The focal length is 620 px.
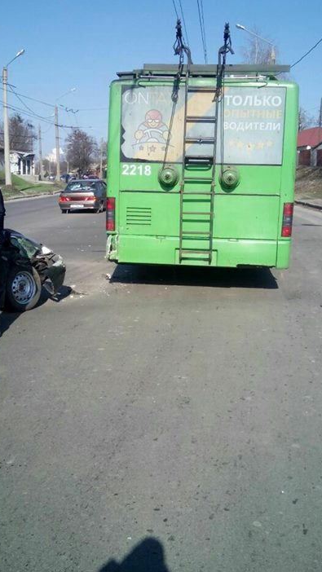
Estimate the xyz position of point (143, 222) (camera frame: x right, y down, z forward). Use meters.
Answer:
(-0.25, -0.94, 8.97)

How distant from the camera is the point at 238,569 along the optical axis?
294cm

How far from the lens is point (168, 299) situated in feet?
29.4

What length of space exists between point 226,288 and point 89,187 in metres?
18.2

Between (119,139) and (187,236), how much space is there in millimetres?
1697

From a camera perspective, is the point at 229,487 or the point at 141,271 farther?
the point at 141,271

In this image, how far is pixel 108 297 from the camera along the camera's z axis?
9.21 meters

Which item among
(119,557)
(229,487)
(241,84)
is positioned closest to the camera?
(119,557)

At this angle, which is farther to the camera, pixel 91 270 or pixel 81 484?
pixel 91 270

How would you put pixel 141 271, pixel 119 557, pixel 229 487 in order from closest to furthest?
pixel 119 557, pixel 229 487, pixel 141 271

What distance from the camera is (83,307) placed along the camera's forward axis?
8.47 m

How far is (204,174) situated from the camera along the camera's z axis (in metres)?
8.69

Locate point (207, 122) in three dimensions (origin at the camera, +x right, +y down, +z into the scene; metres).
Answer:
(0.64, -2.27, 8.48)

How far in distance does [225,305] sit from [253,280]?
2.12 m

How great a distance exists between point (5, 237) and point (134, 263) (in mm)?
2684

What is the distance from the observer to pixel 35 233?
1782 centimetres

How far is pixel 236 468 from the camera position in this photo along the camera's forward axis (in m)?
3.89

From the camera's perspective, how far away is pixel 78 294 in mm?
9380

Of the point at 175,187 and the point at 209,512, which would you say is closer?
the point at 209,512

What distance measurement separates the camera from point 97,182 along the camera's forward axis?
28.0 meters

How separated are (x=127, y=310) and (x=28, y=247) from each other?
1550 millimetres

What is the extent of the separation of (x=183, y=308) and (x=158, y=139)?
241 centimetres

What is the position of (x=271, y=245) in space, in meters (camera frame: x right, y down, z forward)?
(1.57, -0.58, 8.75)
